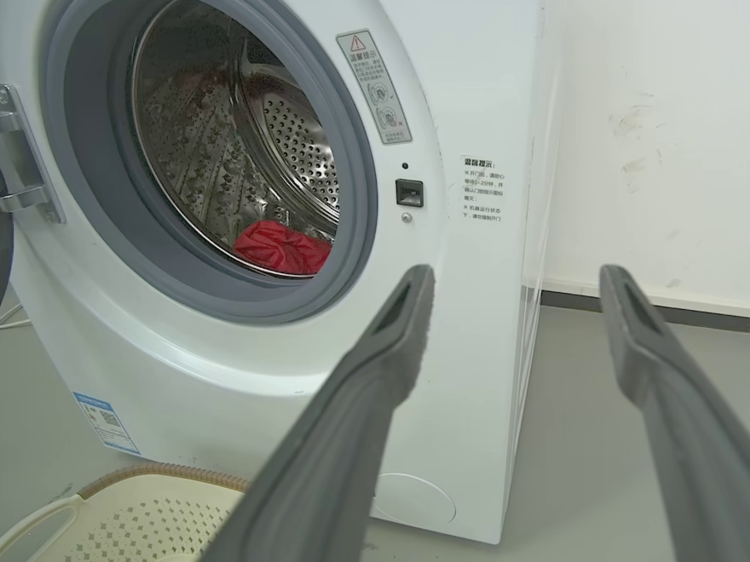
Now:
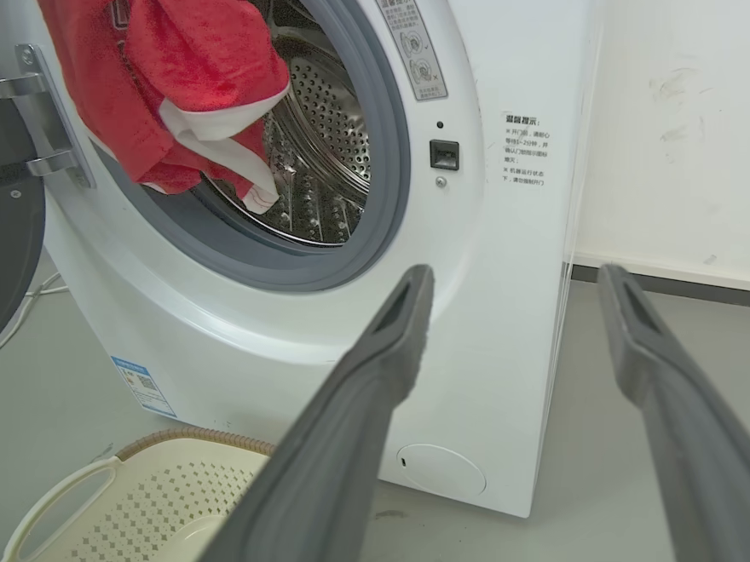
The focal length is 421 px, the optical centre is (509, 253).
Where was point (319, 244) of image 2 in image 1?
[290, 276]
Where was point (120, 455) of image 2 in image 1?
[82, 493]
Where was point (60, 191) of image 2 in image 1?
[29, 226]
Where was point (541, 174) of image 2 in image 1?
[498, 211]
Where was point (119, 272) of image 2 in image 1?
[86, 306]
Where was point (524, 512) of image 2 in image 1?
[495, 538]
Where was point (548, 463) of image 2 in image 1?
[519, 488]
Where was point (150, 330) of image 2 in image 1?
[115, 365]
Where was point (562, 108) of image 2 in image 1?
[515, 153]
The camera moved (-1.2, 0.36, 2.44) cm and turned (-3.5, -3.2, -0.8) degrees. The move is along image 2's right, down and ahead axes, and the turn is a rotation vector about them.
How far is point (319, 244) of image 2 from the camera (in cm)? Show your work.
Same point in image 1: (290, 276)
Lens distortion: small
Corrected for the turn = (290, 276) rotated by (3.5, 3.2, 0.8) degrees = (319, 247)
Parallax in y = 247 − 244 = 3 px, too small to triangulate
Depth by eye ≈ 48.3 cm
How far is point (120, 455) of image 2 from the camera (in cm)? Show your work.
Same point in image 1: (82, 493)
Lens distortion: too large to triangulate
Depth by eye ≈ 43.5 cm
